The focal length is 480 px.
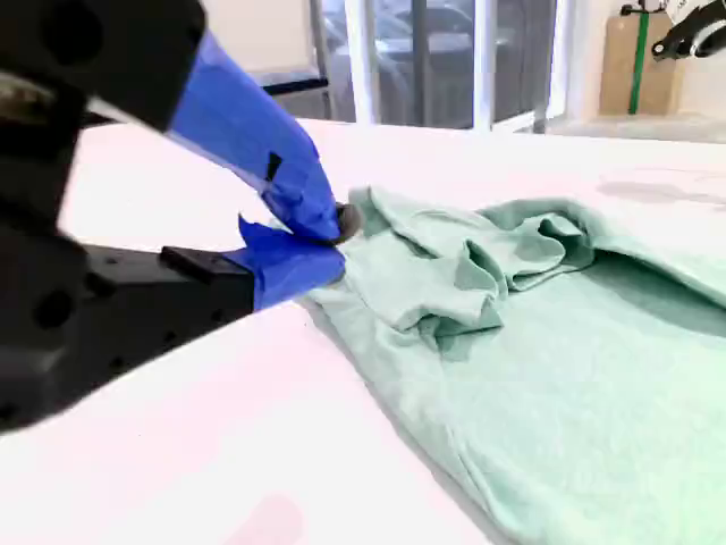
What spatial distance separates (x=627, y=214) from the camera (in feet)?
0.967

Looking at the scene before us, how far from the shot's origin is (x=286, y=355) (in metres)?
0.183

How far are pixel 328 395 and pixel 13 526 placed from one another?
8.6 cm

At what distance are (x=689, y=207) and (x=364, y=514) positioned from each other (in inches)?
10.67

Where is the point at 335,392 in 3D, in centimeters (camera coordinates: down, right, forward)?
(4.7, -1.8, 16.2)

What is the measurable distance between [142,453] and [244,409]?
0.030 meters

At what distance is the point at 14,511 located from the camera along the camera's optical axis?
0.433 feet

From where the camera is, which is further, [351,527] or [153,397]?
[153,397]

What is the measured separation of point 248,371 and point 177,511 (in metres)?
0.057

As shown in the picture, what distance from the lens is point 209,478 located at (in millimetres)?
135

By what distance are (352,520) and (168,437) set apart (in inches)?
2.62

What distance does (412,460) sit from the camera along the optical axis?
5.22 inches

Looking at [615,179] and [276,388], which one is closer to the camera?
[276,388]

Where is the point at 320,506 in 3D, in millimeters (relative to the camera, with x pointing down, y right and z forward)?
(66, -17, 123)

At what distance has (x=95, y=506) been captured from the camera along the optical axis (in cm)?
13.0

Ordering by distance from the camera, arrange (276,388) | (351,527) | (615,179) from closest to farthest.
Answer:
(351,527), (276,388), (615,179)

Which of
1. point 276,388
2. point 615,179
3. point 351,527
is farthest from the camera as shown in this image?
point 615,179

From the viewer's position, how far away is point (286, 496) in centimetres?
12.7

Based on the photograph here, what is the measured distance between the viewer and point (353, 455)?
0.447 feet

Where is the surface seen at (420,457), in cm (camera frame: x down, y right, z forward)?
(5.8, 0.9, 13.3)

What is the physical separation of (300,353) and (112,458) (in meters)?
0.065

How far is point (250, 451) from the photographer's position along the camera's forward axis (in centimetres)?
14.2

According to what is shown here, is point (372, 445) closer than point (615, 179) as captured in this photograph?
Yes
